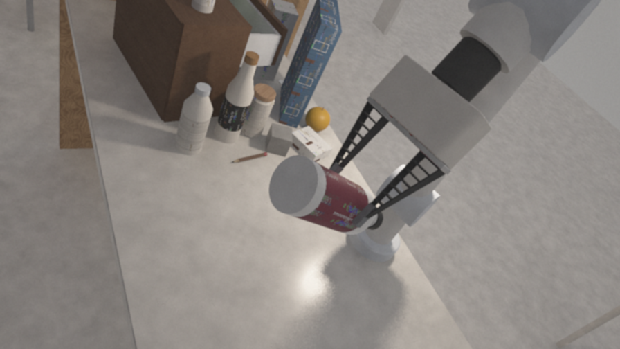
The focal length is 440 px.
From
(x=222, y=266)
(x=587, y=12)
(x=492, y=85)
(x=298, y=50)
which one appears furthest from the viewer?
(x=298, y=50)

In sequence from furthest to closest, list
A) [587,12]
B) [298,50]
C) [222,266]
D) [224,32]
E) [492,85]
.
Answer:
[298,50]
[224,32]
[222,266]
[492,85]
[587,12]

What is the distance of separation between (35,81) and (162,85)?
1235mm

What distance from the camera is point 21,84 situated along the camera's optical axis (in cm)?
182.2

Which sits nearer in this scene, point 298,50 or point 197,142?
point 197,142

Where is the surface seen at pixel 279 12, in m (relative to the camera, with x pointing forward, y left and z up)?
(1.157, 0.082, 0.429)

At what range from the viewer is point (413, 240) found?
206.6 cm

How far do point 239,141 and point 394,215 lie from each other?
0.42 metres

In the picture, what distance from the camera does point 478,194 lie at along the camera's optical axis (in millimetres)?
2562

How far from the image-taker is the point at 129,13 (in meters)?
1.05

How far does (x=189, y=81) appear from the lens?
968 millimetres

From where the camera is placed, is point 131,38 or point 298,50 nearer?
point 131,38

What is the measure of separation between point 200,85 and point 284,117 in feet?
1.06

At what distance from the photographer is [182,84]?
963mm

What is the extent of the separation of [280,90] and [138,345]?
83.4 cm

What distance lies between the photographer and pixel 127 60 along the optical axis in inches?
43.85

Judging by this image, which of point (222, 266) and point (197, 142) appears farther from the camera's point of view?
point (197, 142)

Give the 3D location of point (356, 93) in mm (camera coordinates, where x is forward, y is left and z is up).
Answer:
(2854, -306, 532)

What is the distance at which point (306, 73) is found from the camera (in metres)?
1.08

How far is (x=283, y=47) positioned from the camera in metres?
1.24

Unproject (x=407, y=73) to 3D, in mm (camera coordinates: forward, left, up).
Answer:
(474, -106, 110)

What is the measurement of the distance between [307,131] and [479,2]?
73.5 cm

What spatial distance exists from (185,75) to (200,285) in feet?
1.50
